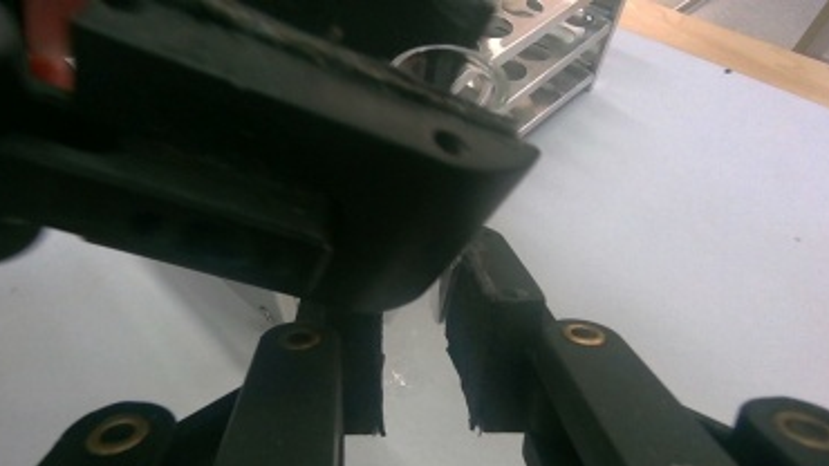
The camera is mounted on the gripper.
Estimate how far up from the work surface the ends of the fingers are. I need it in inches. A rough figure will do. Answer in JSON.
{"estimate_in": 3}
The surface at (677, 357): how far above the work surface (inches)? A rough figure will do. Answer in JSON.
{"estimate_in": 0}
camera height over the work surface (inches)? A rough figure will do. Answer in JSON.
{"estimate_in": 7}
